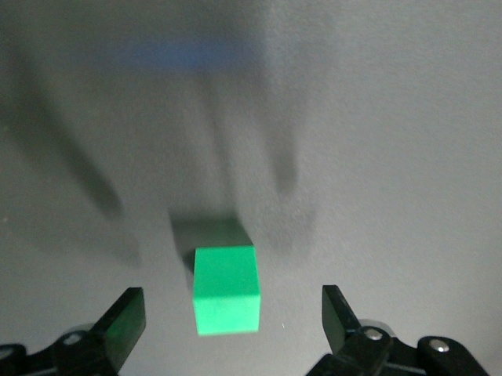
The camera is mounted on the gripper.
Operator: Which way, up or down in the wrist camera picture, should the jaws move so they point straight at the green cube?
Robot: Up.
